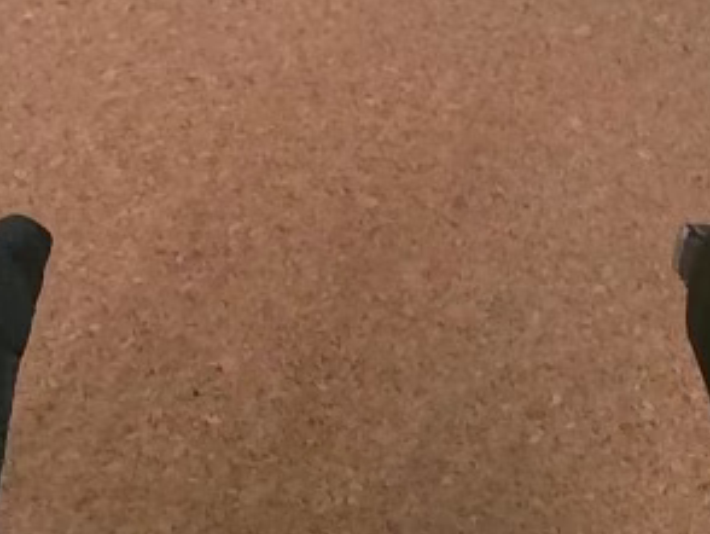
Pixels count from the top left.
From the viewpoint of this photo, the surface at 418,392 is 0.198 metres away.
Depth-wise, of the surface at 240,460 and the surface at 274,15, the nearer is the surface at 240,460.
Of the surface at 708,254 and the surface at 365,378, the lower depth value goes to the surface at 708,254.
The depth of the surface at 706,320 is 0.100 metres.
In camera coordinates, the surface at 143,498 has a depth of 0.179 metres.
